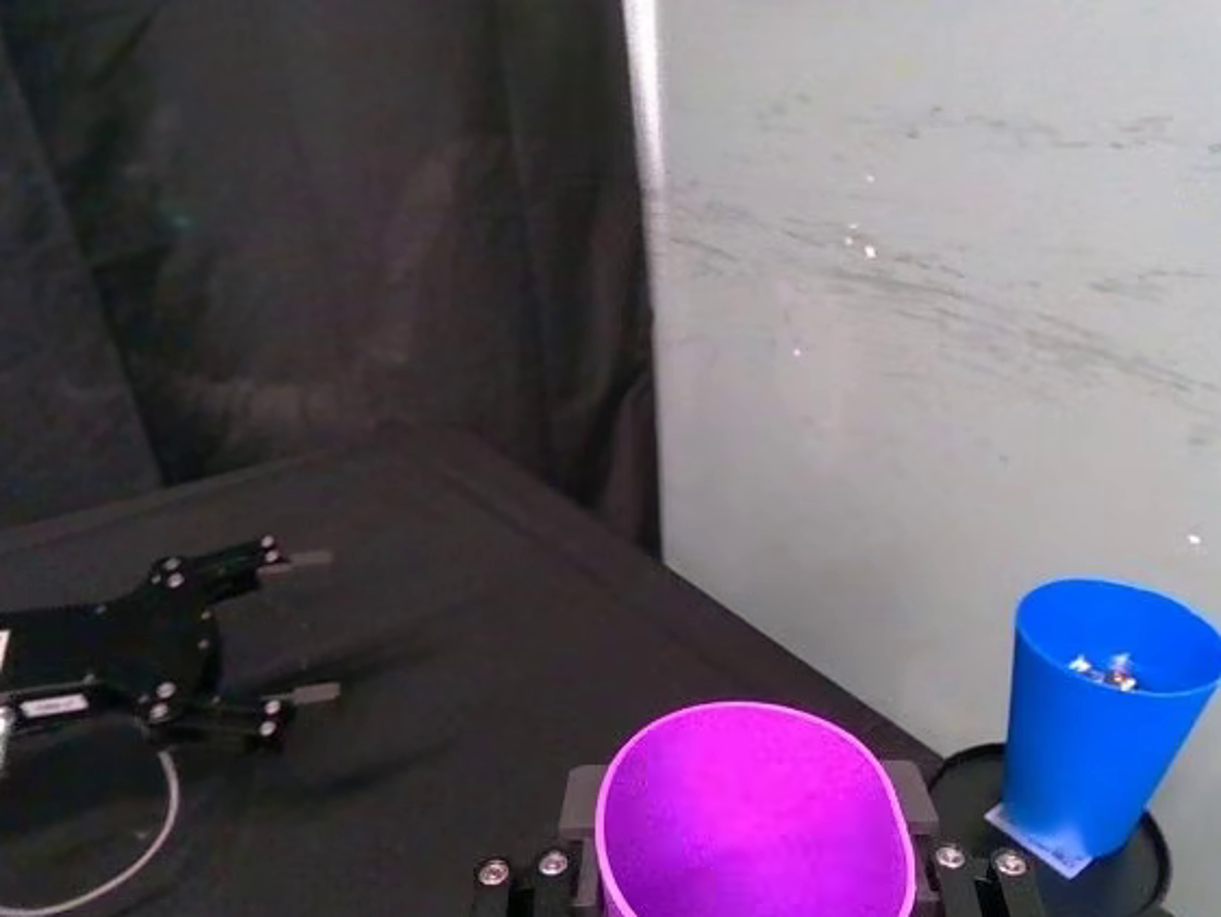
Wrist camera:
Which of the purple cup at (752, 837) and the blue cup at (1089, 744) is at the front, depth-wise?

the purple cup

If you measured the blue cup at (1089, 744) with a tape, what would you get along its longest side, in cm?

9.3 centimetres

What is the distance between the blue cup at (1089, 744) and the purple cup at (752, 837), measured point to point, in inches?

5.5 inches

